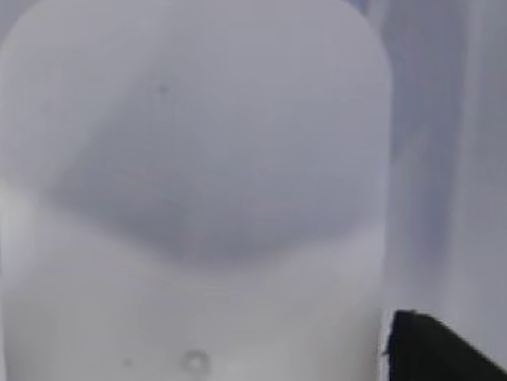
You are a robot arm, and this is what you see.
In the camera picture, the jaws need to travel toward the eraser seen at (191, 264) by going up.
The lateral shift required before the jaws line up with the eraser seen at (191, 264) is 0.002 m right.
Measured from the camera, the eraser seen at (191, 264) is 0.117 m away.
